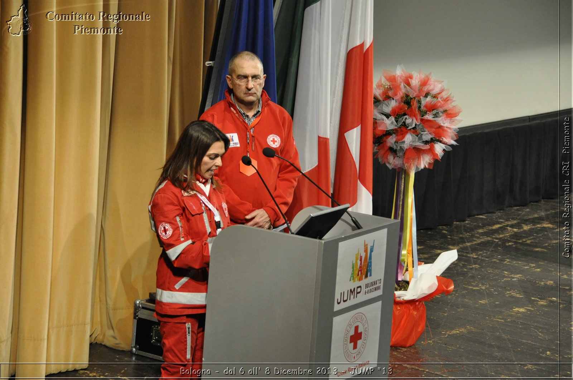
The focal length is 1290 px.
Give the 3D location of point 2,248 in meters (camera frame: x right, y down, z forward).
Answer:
(-1.30, 0.27, 5.93)

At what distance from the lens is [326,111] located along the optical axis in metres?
7.69

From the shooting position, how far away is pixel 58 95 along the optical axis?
20.9ft

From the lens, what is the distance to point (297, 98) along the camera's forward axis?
783 centimetres

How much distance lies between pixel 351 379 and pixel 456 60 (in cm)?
1008

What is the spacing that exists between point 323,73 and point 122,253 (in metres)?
1.59

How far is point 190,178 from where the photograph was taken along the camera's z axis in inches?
217

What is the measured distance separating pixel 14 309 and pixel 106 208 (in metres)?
1.08

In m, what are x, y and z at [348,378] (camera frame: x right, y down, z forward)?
(0.24, 0.73, 5.03)

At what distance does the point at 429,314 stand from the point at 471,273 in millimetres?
1978

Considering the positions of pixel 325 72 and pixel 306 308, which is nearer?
pixel 306 308

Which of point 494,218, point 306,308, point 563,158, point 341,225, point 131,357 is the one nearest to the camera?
point 306,308

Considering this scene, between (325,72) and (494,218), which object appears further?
(494,218)

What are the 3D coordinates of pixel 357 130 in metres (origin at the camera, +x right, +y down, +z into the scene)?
(0.43, -0.36, 7.86)

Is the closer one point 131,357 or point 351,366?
point 351,366

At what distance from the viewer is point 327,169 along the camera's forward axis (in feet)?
25.6

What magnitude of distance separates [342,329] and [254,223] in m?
1.55

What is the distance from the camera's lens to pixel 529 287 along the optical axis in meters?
10.2

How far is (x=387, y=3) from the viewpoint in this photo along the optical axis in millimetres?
13289

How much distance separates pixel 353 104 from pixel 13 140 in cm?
256

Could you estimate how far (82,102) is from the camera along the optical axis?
649cm

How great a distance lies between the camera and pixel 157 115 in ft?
23.5

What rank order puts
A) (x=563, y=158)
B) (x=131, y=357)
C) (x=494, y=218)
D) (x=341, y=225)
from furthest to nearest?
1. (x=563, y=158)
2. (x=494, y=218)
3. (x=131, y=357)
4. (x=341, y=225)
